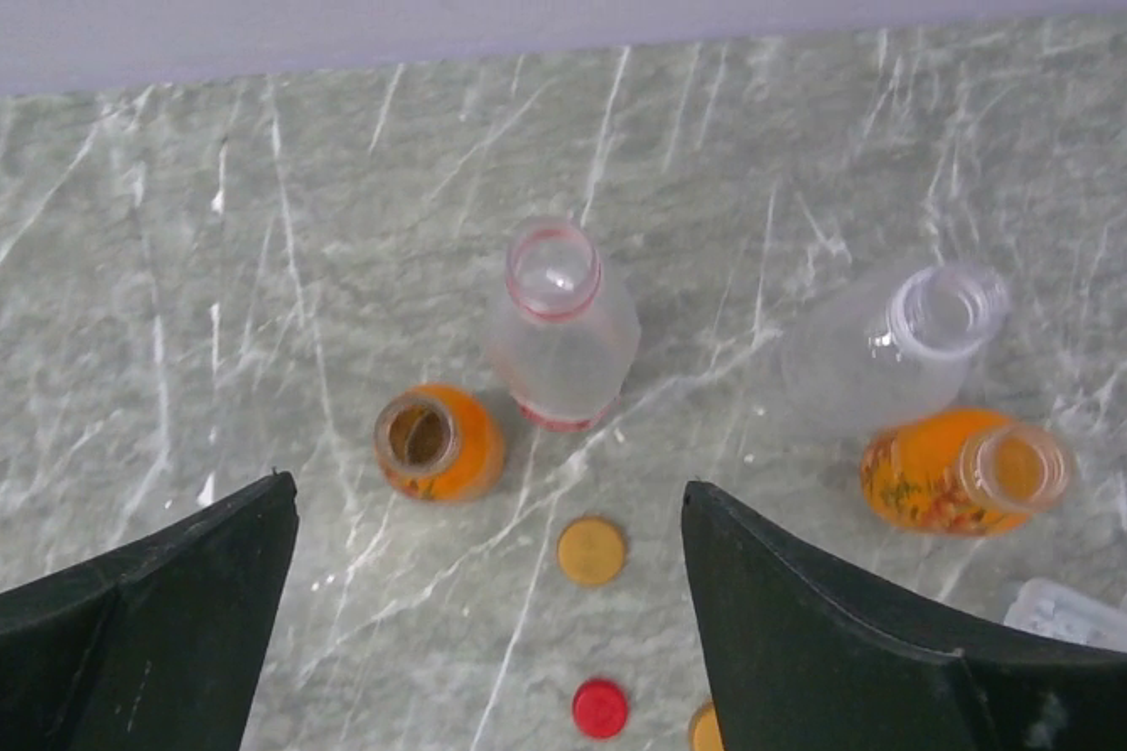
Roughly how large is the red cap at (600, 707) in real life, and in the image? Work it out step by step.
Real size ≈ 3.3 cm
Edge pixels: (600, 679), (600, 738)
Apparent size = 738 − 679 = 59 px
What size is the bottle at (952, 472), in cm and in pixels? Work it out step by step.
Real size ≈ 10.7 cm
Edge pixels: (861, 472), (1073, 472)
Apparent size = 1073 − 861 = 212 px
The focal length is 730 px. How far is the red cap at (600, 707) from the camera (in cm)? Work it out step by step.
Distance = focal length × real size ÷ apparent size = 730 × 3.3 ÷ 59 = 40.8 cm
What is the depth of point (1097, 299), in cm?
42.7
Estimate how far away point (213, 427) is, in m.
0.469
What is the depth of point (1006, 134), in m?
0.444
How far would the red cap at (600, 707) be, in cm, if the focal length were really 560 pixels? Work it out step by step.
Distance = focal length × real size ÷ apparent size = 560 × 3.3 ÷ 59 = 31.3 cm
